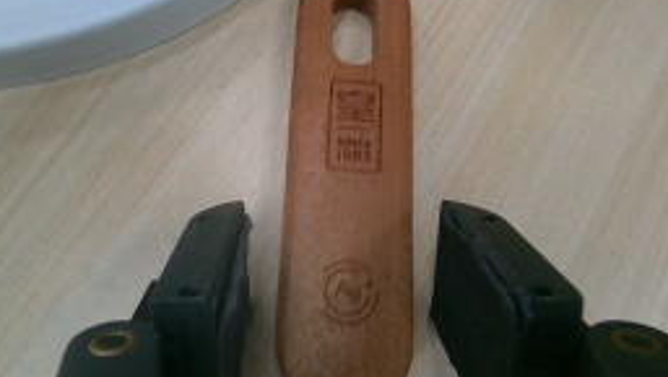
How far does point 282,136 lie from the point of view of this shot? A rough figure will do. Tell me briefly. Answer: Maybe 119 mm.
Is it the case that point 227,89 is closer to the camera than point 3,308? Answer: no
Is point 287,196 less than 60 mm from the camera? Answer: no
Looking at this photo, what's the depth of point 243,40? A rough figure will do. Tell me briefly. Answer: About 126 mm from the camera.
